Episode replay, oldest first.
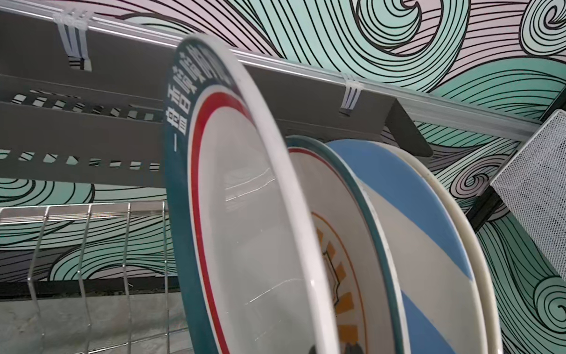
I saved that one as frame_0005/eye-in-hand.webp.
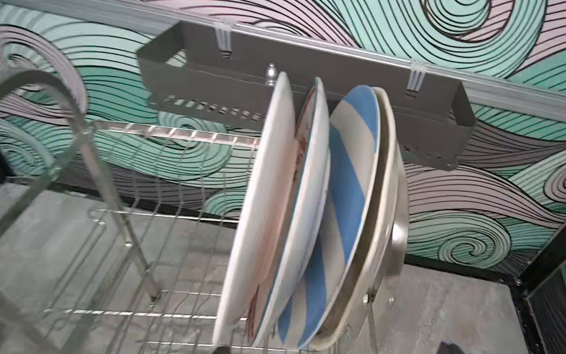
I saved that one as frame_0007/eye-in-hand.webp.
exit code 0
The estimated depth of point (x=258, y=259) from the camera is 18.1cm.
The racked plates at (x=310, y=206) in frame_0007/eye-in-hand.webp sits 17.6cm from the camera.
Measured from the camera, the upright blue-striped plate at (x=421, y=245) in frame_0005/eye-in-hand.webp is 13.2cm away.
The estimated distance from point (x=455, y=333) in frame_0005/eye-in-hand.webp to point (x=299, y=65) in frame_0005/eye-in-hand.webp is 32.5cm.
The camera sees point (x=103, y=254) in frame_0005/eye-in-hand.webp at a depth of 55.5cm.
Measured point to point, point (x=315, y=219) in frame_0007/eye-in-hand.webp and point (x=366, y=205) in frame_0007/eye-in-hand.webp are 3.1cm apart.
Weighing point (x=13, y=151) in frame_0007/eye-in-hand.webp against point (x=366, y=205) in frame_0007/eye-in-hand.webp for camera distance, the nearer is point (x=366, y=205) in frame_0007/eye-in-hand.webp.
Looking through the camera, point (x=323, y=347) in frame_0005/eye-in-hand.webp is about 6.9cm away.
